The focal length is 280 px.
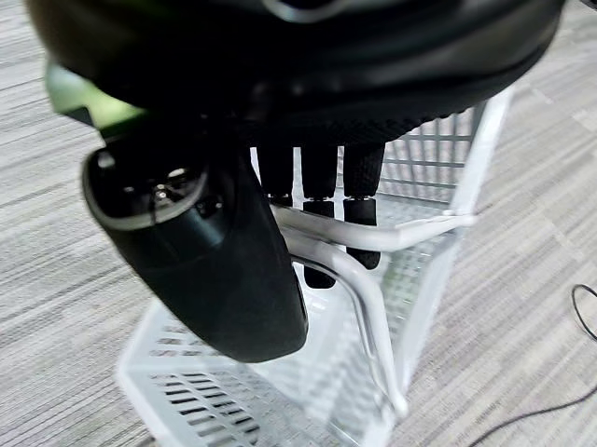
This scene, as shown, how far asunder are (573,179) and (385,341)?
3.595 ft

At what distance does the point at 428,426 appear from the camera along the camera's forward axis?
545 millimetres

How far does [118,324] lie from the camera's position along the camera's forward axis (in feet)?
1.956

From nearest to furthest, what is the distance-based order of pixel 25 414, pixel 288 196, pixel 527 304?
pixel 288 196 < pixel 25 414 < pixel 527 304

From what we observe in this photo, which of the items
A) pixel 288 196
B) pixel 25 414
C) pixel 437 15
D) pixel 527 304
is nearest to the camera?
pixel 437 15

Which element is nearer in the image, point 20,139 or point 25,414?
point 25,414

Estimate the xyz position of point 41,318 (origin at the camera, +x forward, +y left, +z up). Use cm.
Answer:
(59.2, 54.1, -18.3)

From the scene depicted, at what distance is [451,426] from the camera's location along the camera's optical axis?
54.6cm

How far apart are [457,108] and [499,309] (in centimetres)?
76.8

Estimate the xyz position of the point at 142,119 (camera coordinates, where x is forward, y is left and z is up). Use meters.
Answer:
(0.054, 0.030, 0.022)

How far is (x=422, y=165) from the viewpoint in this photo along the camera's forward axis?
34.8 cm

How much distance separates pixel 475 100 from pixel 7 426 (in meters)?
0.825

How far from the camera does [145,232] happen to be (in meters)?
0.048

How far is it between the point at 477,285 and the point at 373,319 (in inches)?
26.70

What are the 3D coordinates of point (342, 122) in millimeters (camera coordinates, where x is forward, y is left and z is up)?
(61, -10, 24)

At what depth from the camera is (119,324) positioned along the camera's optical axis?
59.6 centimetres

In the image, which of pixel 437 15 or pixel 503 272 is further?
pixel 503 272

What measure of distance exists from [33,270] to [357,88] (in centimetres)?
85.3

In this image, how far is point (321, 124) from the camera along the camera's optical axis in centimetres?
6.0

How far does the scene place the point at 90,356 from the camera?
0.568 metres

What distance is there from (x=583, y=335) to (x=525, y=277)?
0.554 feet

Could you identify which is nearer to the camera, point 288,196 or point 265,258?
point 265,258

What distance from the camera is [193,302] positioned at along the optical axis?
0.061 meters
